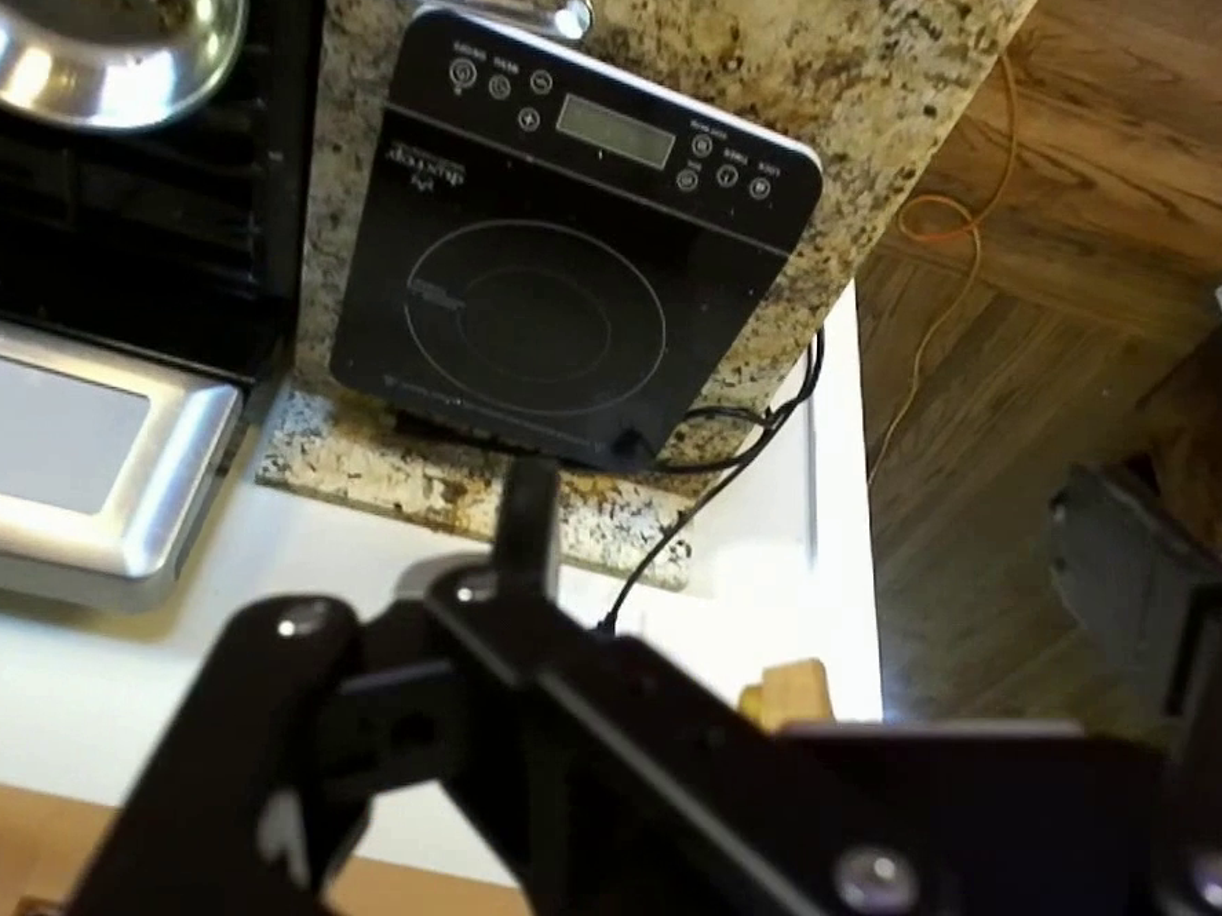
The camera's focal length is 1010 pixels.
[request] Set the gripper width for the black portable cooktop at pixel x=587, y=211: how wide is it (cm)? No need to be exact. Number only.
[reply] 29
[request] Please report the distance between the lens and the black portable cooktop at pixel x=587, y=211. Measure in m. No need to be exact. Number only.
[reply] 0.71
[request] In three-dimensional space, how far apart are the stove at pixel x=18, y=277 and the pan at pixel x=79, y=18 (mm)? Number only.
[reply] 236
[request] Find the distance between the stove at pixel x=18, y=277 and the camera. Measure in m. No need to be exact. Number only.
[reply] 0.80
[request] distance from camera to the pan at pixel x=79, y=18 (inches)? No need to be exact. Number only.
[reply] 26
